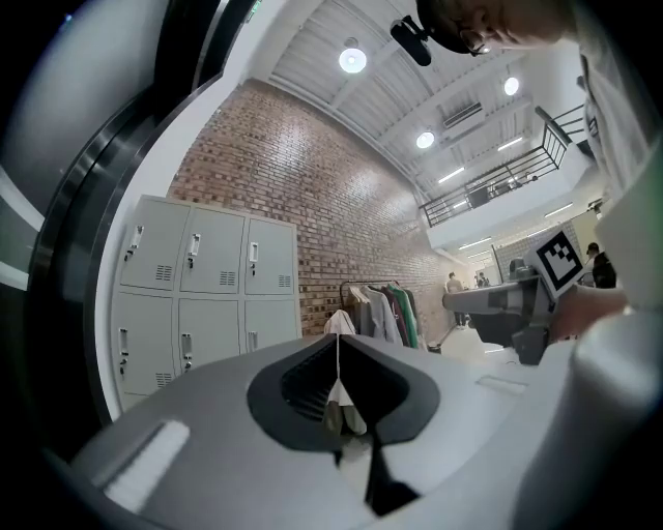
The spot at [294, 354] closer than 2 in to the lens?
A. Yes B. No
B
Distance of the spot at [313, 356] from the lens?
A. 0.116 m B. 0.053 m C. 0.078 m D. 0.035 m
C
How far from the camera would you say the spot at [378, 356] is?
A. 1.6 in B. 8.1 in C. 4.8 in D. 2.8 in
D
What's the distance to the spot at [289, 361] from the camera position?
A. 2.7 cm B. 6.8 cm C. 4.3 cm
B
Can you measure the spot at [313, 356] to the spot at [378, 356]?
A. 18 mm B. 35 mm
B
